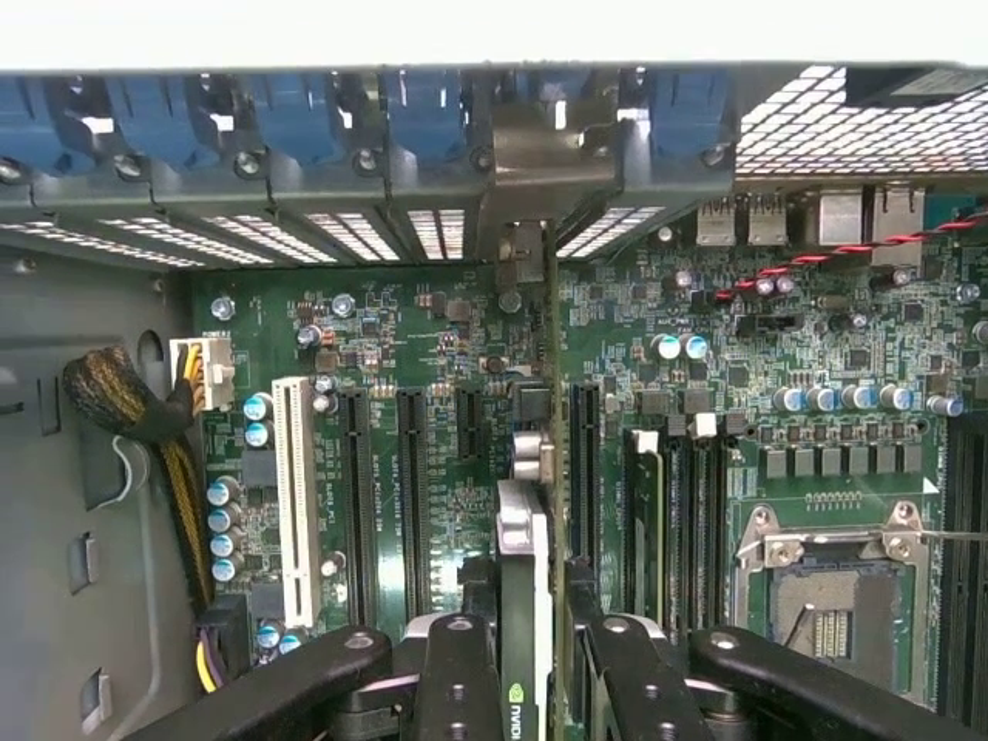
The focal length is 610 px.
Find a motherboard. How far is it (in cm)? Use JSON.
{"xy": [757, 409], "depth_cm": 22.3}
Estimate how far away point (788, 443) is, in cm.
22.4
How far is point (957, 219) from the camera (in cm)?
21.5
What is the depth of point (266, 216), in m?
0.120
